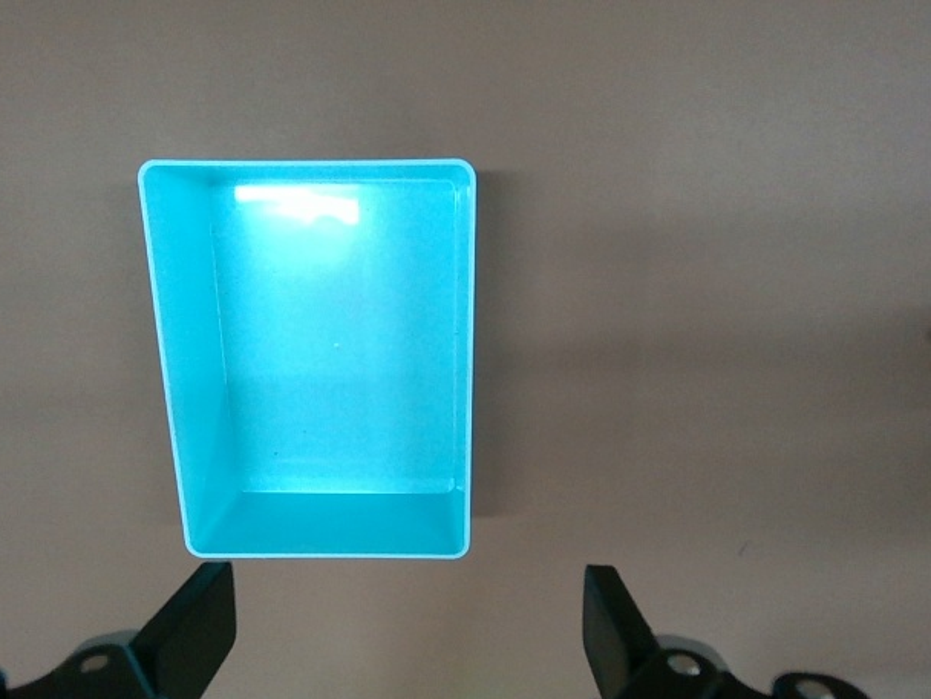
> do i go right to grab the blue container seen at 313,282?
No.
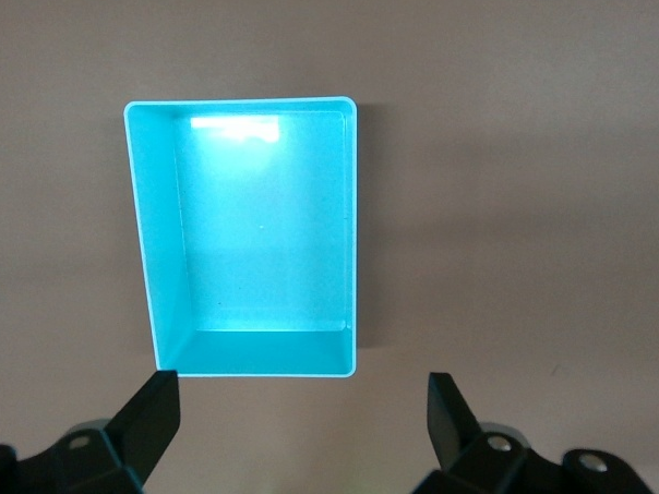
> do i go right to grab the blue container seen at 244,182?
No.
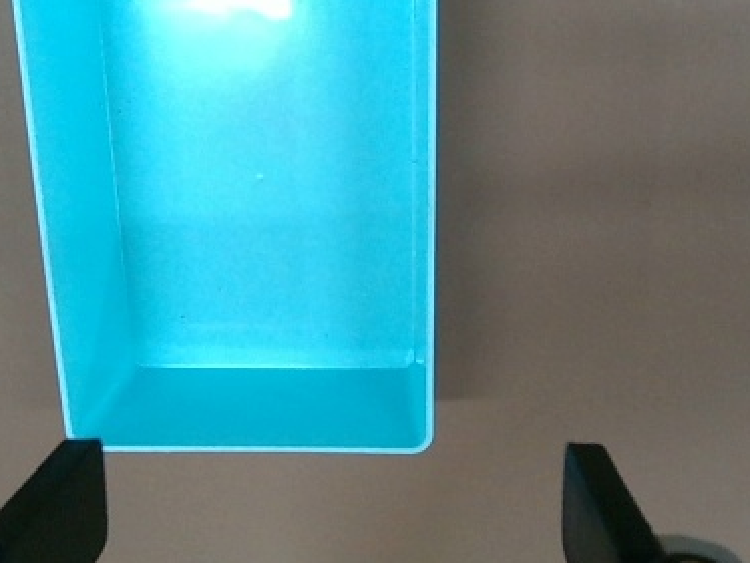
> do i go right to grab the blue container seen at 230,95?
No.
